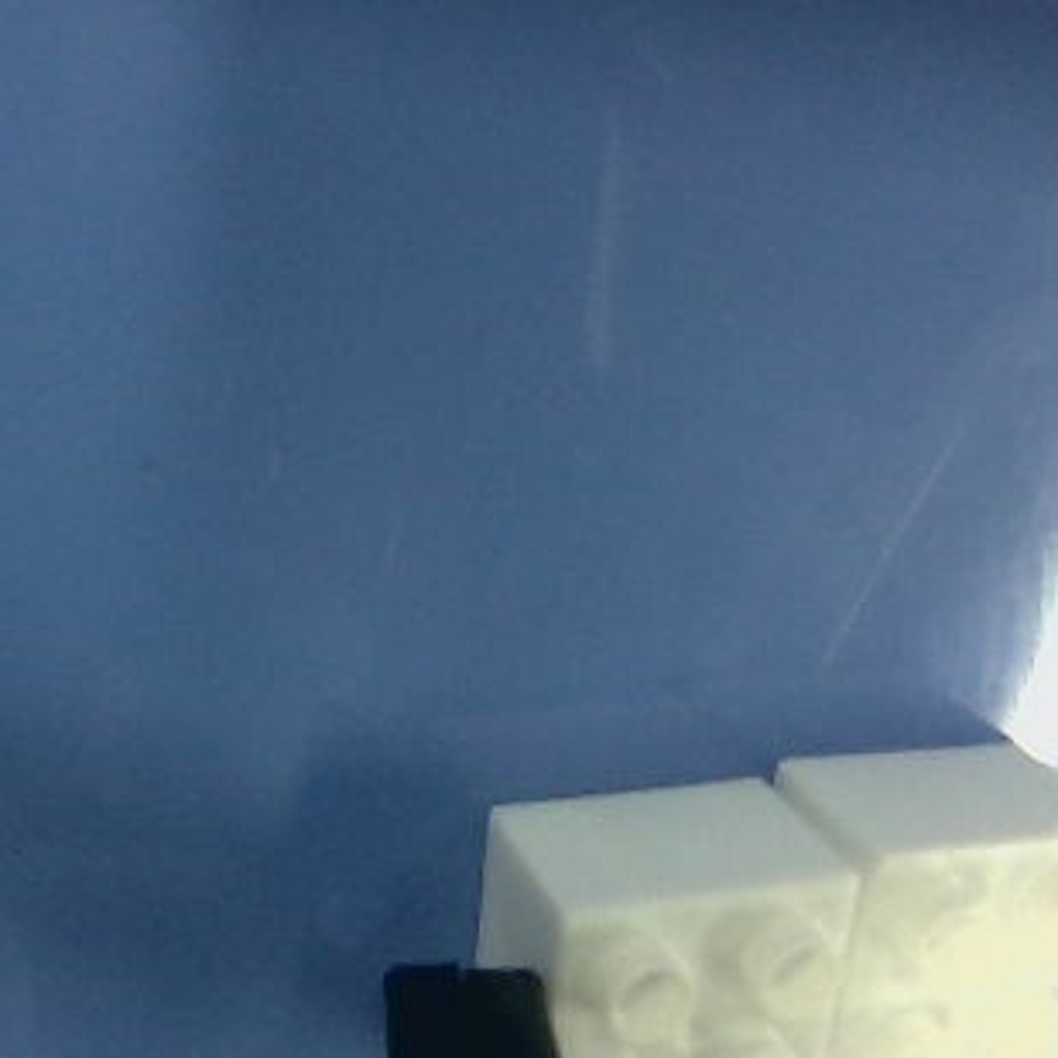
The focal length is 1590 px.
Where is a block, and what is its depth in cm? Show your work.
Pixel: (683, 919)
Edges: (481, 939), (842, 976)
Span in the image = √((842 - 481)² + (976 - 939)²) = 363 px
True span ≈ 3.6 cm
Distance from the camera = focal length · true span / span in the image = 1590 · 3.6 / 363 = 15.8 cm
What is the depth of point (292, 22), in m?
0.132
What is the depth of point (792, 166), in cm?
15.0
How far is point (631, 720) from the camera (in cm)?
16.8
